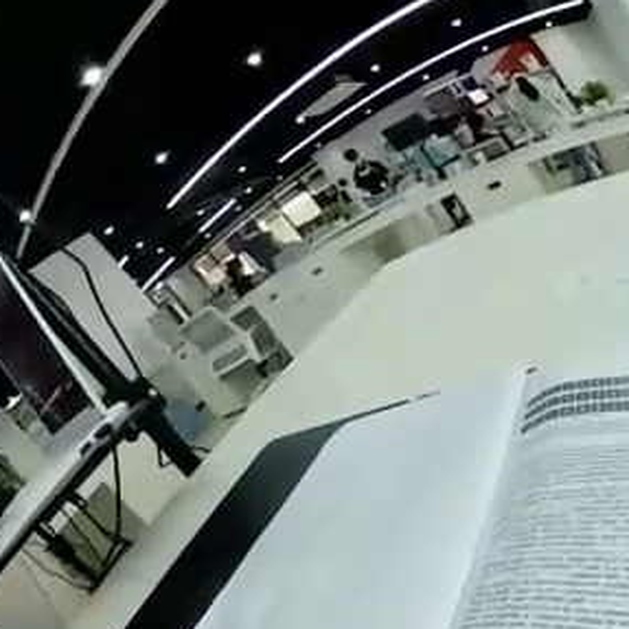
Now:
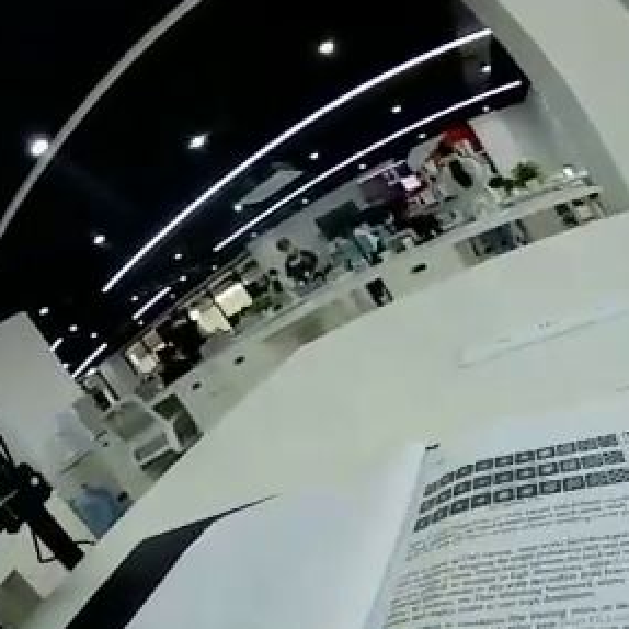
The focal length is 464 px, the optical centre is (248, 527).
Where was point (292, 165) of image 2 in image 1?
[353, 77]
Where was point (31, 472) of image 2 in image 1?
[148, 384]
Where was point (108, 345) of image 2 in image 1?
[175, 259]
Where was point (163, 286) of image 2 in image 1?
[228, 198]
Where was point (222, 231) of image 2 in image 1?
[286, 143]
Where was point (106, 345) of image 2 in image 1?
[173, 259]
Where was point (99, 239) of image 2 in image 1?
[161, 158]
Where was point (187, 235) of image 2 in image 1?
[250, 148]
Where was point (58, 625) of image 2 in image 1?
[195, 521]
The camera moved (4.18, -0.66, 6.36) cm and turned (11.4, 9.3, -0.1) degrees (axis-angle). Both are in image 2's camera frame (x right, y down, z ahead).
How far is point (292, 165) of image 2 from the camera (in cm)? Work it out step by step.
Same point in image 1: (353, 77)
Lens distortion: too large to triangulate
Depth by eye ≈ 475.0 cm
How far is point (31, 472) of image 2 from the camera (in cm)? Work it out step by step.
Same point in image 1: (148, 384)
Lens distortion: too large to triangulate
Depth by eye ≈ 55.6 cm
